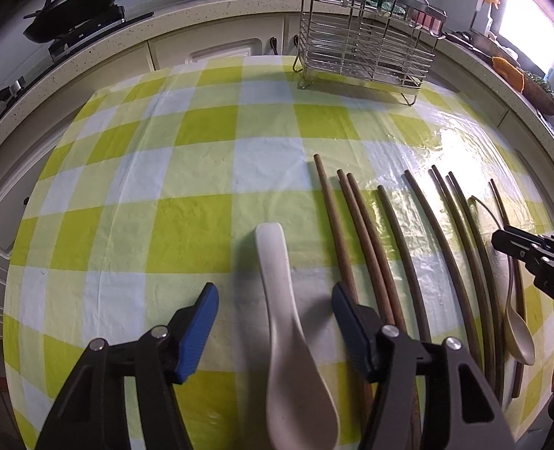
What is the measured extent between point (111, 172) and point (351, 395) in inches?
10.08

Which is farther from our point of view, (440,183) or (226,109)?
(226,109)

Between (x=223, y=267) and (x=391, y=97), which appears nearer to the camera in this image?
(x=223, y=267)

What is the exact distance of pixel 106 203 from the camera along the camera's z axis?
15.4 centimetres

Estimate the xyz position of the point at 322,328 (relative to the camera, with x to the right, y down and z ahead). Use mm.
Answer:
(26, 59, 119)

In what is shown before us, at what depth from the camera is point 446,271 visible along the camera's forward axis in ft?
0.45

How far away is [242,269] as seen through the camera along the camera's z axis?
134 millimetres

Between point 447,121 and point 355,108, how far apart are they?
0.533 ft

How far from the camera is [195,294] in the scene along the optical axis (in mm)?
125

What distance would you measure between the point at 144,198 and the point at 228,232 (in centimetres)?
7.7

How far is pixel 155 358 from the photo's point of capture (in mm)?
60

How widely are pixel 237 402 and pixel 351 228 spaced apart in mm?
130

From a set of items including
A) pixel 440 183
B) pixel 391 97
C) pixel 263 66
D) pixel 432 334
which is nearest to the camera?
pixel 432 334

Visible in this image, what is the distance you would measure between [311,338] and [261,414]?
0.05m

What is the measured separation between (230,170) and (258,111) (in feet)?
0.27

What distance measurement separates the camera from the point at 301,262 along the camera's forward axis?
137 mm

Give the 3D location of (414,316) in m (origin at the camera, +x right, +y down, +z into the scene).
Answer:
(0.090, 0.059, 0.121)

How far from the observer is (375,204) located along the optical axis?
16.0 centimetres

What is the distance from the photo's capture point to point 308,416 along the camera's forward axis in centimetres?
8.5

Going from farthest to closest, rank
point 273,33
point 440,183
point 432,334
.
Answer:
point 273,33 > point 440,183 > point 432,334

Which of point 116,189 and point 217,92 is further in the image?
point 217,92

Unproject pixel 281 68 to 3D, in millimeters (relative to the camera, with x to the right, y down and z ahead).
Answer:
(7, -215, 263)

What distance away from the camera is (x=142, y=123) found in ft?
0.67
